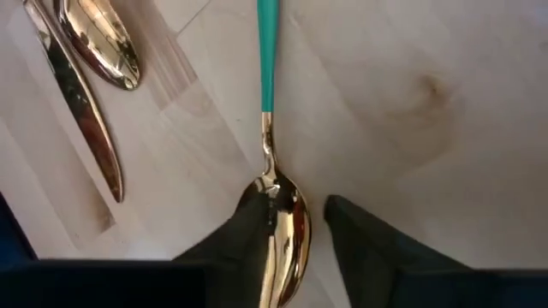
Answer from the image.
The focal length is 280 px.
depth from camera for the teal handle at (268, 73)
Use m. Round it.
0.11 m.
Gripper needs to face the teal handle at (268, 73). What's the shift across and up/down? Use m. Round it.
Left: 0.01 m; up: 0.05 m.
